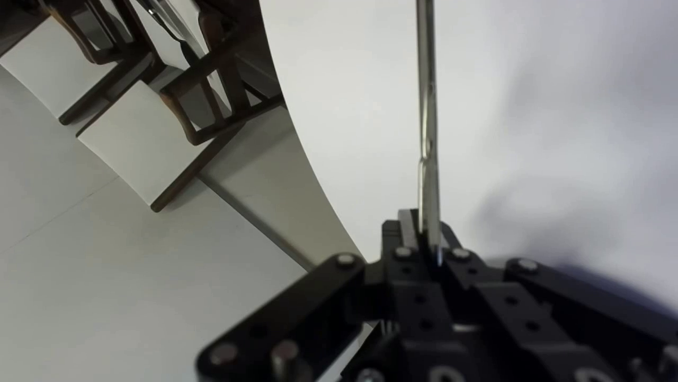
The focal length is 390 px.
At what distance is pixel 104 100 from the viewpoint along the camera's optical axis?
5.116 ft

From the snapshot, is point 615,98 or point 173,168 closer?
point 615,98

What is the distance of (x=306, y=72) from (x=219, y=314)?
100.2cm

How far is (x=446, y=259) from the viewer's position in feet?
0.432

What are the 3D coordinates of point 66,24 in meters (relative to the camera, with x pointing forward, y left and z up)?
(1.172, 0.819, 0.500)

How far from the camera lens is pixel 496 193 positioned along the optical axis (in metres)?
0.277

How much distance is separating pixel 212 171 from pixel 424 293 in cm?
144.1

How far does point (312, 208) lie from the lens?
1392 mm

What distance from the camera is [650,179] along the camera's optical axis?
203 millimetres

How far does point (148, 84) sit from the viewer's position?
1.479 m

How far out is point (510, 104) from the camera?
230 millimetres

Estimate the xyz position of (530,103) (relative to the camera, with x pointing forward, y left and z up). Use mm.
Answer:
(222, -110, 50)

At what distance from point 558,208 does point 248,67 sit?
5.592ft

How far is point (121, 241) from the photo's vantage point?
1272 millimetres

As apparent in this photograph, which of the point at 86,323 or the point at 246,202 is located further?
the point at 246,202

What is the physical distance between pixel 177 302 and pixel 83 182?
59.5 cm

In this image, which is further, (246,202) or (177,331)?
(246,202)

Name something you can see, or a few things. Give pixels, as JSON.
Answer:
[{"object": "metal spoon", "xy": [428, 132]}]
